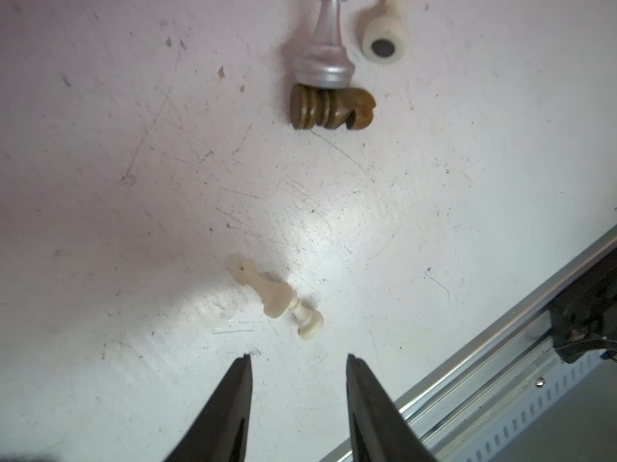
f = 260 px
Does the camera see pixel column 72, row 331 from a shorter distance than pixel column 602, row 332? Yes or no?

Yes

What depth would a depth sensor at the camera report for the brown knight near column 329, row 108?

107mm

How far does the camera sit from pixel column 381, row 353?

174mm

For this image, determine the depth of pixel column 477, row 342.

206mm

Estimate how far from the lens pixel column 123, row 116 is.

94mm

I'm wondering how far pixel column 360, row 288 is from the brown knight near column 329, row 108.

95mm

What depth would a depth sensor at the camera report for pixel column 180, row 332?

123mm

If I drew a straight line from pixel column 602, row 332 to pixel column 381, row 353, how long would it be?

198mm

